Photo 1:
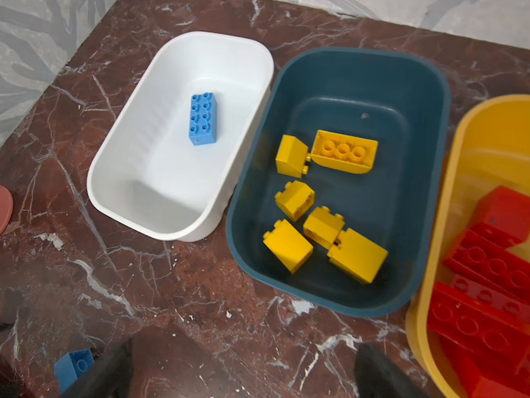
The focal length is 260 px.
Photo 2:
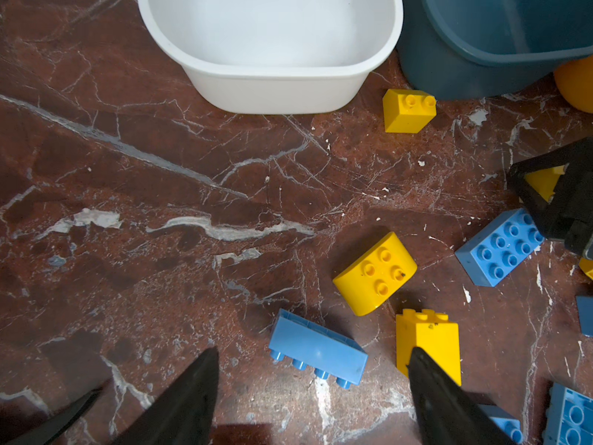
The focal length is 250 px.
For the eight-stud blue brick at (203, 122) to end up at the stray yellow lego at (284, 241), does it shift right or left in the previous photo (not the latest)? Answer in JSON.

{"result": "right"}

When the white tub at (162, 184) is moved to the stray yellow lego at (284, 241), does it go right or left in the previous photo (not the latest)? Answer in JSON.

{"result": "right"}

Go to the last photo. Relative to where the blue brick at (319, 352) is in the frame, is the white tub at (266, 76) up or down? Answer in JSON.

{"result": "up"}

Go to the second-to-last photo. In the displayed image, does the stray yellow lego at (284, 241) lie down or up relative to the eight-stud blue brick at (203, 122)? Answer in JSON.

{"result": "down"}

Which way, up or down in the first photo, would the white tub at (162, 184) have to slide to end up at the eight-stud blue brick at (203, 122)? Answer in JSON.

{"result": "up"}

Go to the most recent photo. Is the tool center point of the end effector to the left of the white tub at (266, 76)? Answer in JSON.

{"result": false}

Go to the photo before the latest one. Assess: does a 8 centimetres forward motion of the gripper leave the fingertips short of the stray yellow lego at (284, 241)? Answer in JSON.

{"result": true}

